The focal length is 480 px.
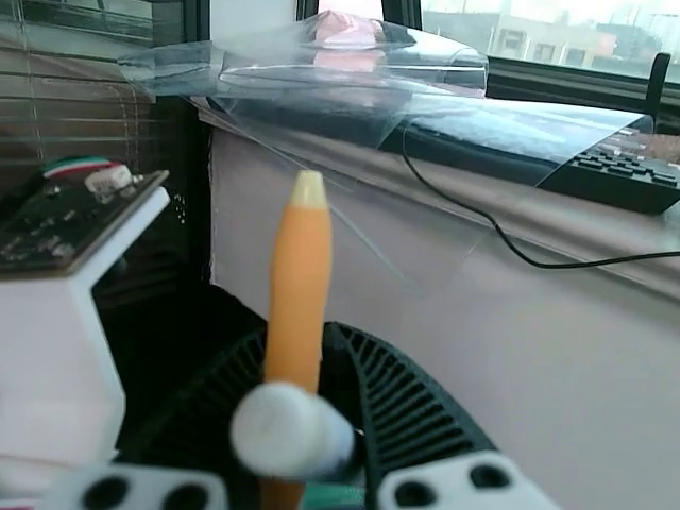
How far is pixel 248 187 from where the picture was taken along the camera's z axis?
62.6 cm

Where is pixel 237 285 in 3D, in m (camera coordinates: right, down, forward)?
(-0.148, 0.058, 0.715)

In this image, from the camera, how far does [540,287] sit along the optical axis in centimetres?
39.3

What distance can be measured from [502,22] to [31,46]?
66.1cm

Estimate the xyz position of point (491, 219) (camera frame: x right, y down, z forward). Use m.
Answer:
(0.130, -0.022, 0.405)

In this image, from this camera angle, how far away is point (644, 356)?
35.7cm

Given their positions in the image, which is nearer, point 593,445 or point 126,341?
point 593,445

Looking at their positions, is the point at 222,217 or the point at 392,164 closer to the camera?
the point at 392,164

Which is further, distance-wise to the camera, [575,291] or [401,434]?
[575,291]

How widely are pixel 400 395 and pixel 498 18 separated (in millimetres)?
814

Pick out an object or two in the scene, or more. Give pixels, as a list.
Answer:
- keyboard [627,164]
- window [499,32]
- orange pen [299,276]

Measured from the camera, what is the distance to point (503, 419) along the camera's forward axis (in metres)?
0.464

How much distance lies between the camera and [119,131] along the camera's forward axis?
25.38 inches

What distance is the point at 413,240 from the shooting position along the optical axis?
0.467 metres

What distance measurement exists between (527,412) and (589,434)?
0.052m

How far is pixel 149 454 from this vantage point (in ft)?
0.275

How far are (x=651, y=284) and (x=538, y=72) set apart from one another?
0.509 m

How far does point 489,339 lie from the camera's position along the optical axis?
1.456 feet
